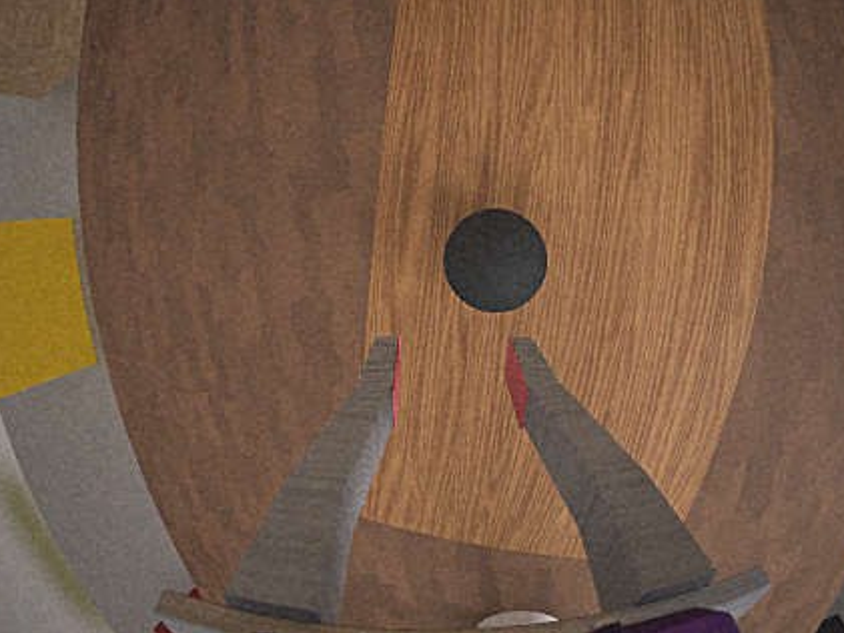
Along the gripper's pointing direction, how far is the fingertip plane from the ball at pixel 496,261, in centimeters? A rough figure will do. That'd be 6 centimeters.
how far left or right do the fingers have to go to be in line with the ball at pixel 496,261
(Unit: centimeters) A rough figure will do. Roughly 2 centimeters right for the ball at pixel 496,261.
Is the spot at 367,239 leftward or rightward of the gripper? I'd say left.
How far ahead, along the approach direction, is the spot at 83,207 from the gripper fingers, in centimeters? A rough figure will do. Around 22 centimeters to go.
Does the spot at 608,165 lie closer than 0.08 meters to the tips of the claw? no
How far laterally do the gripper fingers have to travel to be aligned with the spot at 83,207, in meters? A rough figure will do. 0.37 meters left or so.
